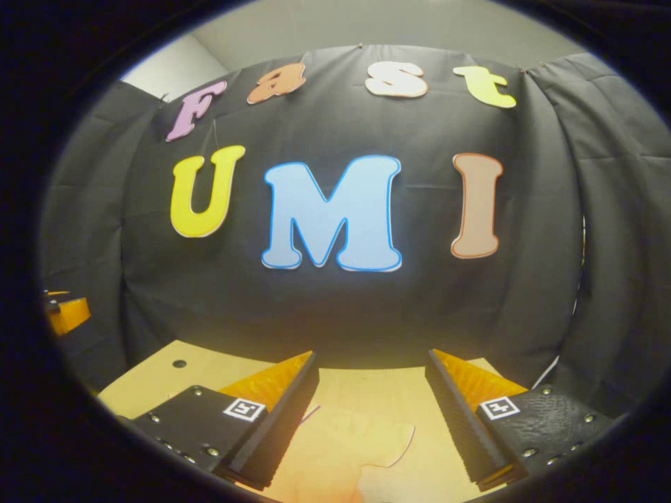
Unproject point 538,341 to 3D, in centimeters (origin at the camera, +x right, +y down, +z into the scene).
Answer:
(62.6, 33.1, 43.3)

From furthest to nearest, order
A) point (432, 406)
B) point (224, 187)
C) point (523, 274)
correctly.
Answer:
point (224, 187)
point (523, 274)
point (432, 406)

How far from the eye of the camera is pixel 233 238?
658mm

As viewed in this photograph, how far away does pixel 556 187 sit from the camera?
1.425 feet

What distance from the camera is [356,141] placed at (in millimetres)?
623

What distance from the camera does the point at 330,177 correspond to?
24.43 inches

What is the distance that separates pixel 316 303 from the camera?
1.992 feet

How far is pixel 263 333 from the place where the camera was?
650 mm

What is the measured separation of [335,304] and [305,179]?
40.9 cm

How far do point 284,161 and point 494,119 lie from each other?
78.6 centimetres

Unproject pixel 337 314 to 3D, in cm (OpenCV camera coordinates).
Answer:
(0.1, 19.9, 60.4)

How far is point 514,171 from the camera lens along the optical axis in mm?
522

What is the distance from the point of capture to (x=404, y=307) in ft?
1.89

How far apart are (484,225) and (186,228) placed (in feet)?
3.14

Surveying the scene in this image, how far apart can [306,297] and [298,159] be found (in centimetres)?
47.6

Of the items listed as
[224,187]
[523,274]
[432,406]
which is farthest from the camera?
[224,187]

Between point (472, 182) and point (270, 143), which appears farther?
point (270, 143)

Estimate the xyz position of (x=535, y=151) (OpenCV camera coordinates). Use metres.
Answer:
(0.672, -0.420, 0.473)

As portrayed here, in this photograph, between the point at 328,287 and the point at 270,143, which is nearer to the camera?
the point at 328,287

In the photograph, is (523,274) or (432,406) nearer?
(432,406)

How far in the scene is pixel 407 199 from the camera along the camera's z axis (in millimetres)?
565

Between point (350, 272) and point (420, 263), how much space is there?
0.19m

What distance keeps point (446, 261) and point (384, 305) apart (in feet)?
0.72
